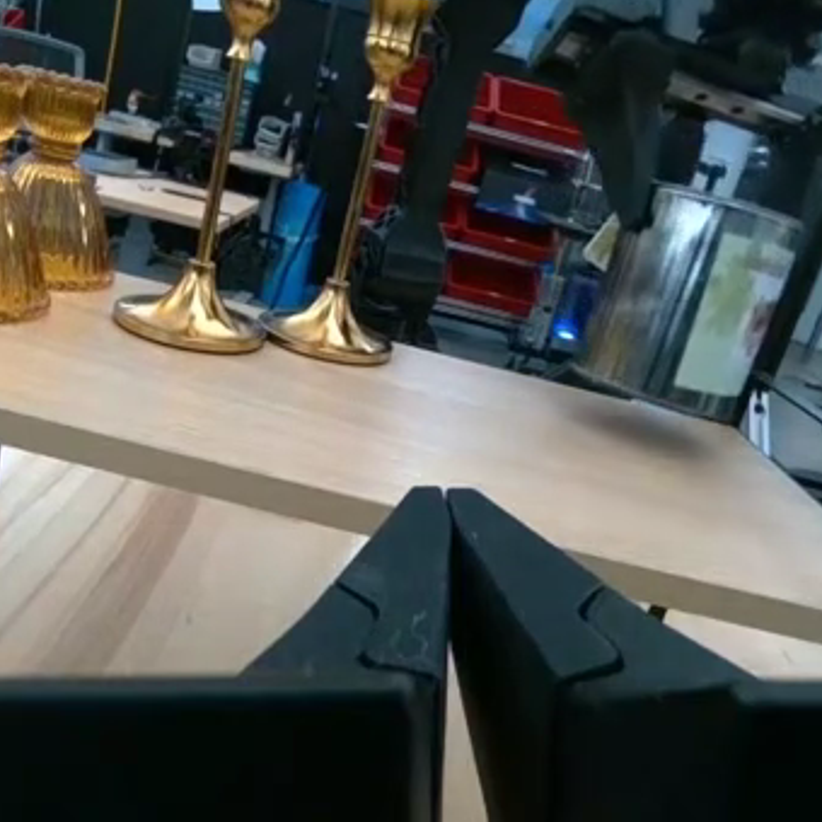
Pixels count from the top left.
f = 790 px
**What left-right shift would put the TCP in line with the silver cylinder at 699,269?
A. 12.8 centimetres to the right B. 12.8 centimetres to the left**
A

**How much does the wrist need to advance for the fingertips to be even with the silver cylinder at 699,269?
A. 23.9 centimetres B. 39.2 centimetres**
A

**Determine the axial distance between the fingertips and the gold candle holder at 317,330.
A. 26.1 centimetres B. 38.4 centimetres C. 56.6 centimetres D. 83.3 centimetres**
A

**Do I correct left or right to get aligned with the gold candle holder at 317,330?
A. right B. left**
B

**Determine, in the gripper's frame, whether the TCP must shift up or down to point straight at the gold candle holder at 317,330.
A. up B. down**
B

